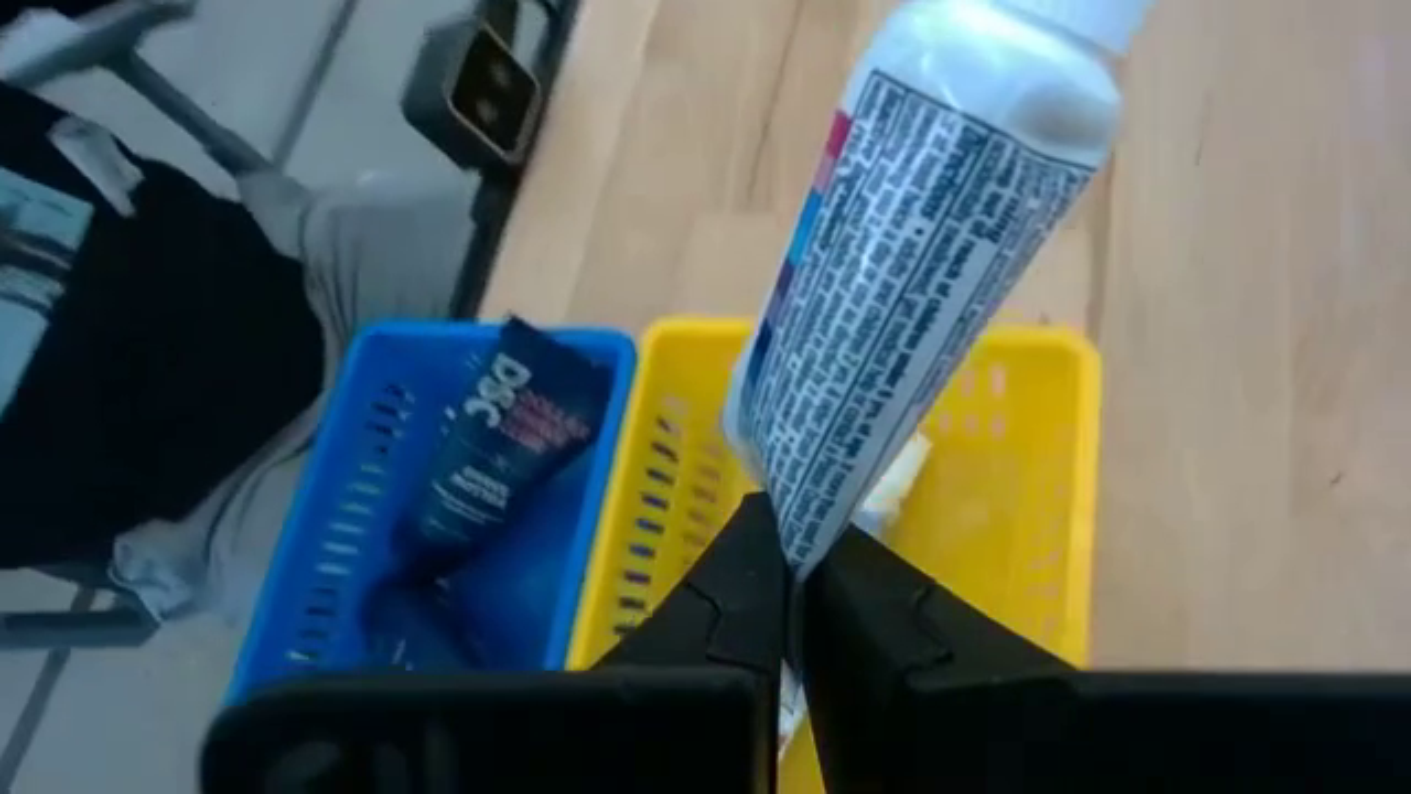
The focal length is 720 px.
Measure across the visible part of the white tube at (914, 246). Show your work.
Physical size: about 2.2 cm
Edges: (816, 177), (995, 303)
Size in pixels = sqrt((995 - 816)^2 + (303 - 177)^2) = 219 px
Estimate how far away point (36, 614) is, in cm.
77.1
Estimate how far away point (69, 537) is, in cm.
58.8
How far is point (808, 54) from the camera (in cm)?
27.8
